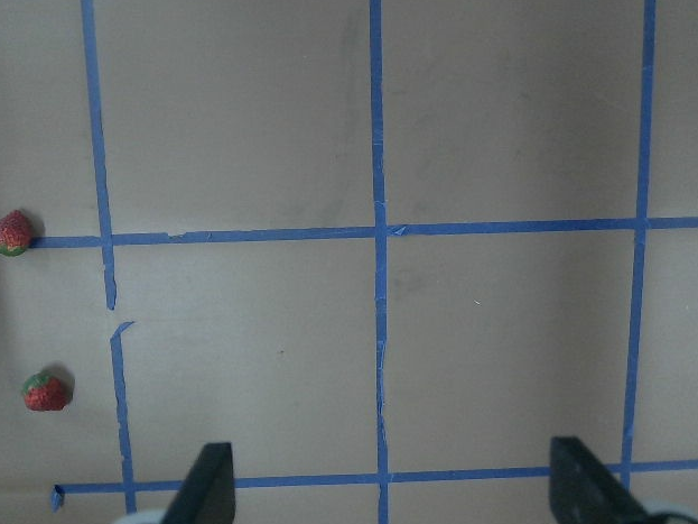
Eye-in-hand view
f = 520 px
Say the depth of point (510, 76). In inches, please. 17.6 inches.
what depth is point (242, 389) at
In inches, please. 19.1 inches.
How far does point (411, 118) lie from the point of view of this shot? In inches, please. 17.8 inches.
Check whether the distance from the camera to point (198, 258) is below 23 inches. Yes.
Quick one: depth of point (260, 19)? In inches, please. 17.2 inches.
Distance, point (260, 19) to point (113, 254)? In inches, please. 9.4 inches.
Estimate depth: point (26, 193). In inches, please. 17.9 inches.
